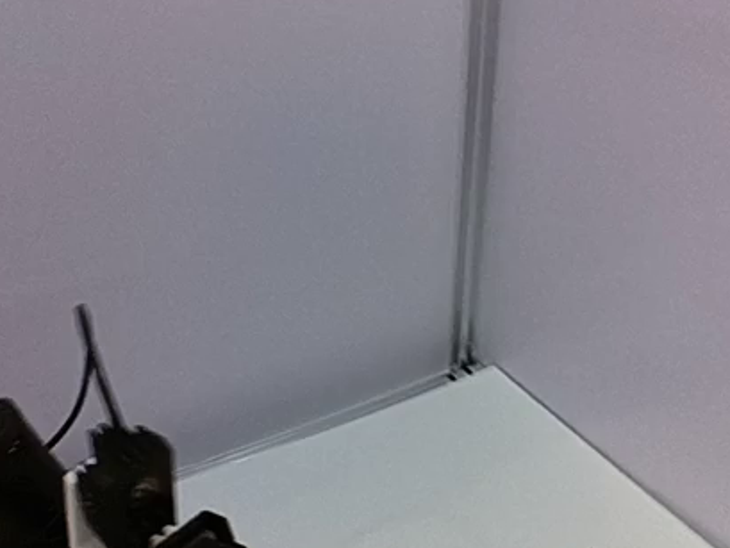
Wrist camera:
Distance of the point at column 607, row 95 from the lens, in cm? The point at column 607, row 95 lies at roughly 55.6 centimetres from the camera.
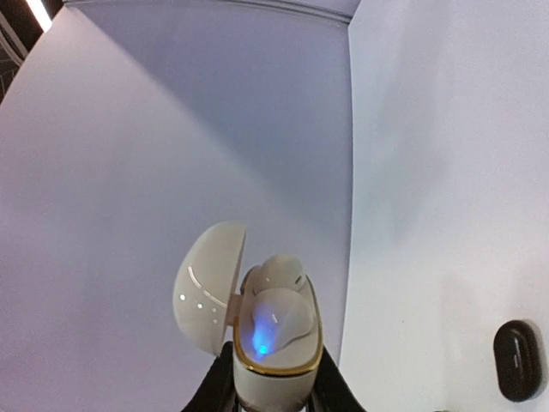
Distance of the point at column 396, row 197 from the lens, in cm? The point at column 396, row 197 lies at roughly 41.4 centimetres from the camera.
